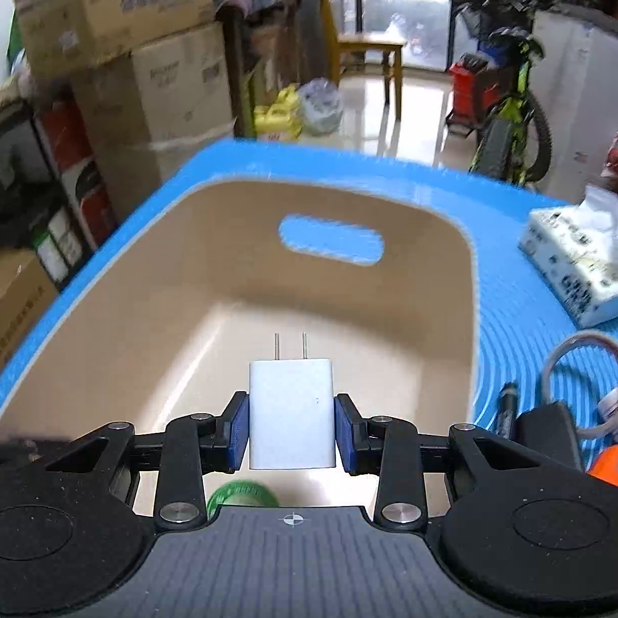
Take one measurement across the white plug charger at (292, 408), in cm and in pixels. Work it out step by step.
Actual span ≈ 3.9 cm
Edges: (292, 359), (292, 468)
Apparent span = 468 - 359 = 109 px
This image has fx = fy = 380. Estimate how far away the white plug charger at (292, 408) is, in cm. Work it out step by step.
Depth = focal length · actual span / apparent span = 380 · 3.9 / 109 = 13.6 cm
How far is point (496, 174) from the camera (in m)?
0.507
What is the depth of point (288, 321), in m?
0.320
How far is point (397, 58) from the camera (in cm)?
149.5
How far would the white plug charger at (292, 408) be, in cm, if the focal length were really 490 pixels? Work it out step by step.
Depth = focal length · actual span / apparent span = 490 · 3.9 / 109 = 17.5 cm
